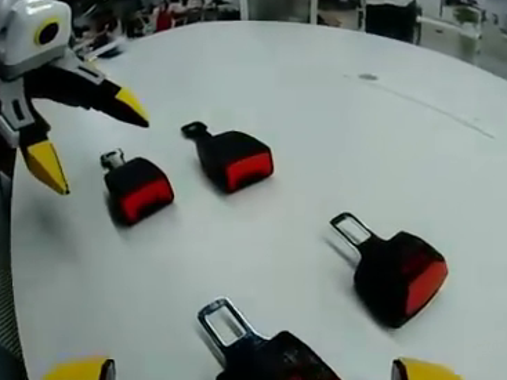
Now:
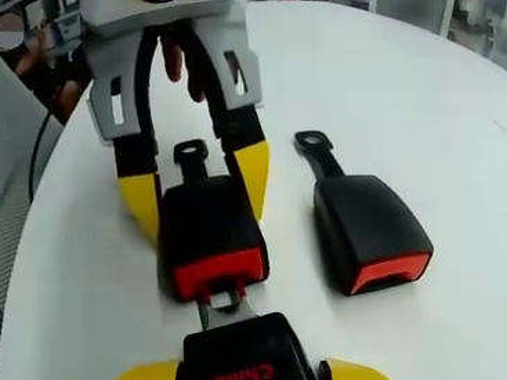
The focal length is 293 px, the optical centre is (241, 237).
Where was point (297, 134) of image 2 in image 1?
[182, 128]
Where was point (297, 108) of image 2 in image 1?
[180, 112]
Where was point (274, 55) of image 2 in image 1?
[157, 82]
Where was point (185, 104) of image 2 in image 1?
[100, 133]
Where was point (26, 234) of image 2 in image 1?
[11, 244]
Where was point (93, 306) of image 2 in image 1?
[76, 255]
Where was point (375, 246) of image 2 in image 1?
[232, 157]
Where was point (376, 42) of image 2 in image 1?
[240, 45]
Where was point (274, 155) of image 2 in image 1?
[169, 143]
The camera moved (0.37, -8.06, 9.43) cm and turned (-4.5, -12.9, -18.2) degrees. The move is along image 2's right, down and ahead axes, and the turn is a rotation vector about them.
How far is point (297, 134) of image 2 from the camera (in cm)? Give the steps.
Match in image 1: (182, 128)
Lens distortion: too large to triangulate
Depth by eye ≈ 23.8 cm
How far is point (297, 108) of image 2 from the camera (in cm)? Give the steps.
Match in image 1: (180, 112)
Lens distortion: too large to triangulate
Depth by eye ≈ 28.9 cm
